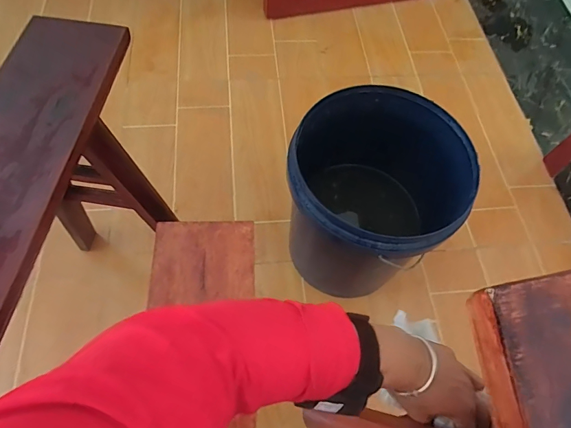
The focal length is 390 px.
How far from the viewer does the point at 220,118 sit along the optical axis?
3.447 ft

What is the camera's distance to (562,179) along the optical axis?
103.3 centimetres

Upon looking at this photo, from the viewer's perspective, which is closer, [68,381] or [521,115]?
[68,381]

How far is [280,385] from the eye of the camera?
0.275m

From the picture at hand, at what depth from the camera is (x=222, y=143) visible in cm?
102.9

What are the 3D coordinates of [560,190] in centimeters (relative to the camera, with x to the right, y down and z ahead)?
(73.8, -6.2, 104.6)

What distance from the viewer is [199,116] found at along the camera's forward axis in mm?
1045

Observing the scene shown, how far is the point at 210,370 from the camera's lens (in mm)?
234

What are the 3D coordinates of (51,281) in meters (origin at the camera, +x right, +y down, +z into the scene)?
(-0.485, 0.140, 0.811)

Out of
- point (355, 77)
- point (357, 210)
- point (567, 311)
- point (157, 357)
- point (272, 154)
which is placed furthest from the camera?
point (355, 77)

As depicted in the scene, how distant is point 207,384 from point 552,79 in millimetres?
1434

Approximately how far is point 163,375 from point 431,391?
0.848 feet

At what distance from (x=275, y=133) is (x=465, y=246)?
565mm

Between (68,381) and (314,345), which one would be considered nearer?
(68,381)

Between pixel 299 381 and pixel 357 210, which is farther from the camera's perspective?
pixel 357 210

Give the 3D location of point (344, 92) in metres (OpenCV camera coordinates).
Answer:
(0.103, -0.212, 0.682)

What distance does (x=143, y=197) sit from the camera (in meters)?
0.623

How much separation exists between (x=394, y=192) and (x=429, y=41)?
2.303 feet

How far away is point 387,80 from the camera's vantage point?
114.4cm

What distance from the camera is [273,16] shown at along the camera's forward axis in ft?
4.014

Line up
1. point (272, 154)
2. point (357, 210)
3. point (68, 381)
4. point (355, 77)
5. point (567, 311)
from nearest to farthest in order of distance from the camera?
1. point (68, 381)
2. point (567, 311)
3. point (357, 210)
4. point (272, 154)
5. point (355, 77)

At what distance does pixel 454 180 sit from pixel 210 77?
0.733 meters

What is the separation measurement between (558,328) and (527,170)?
97.5cm
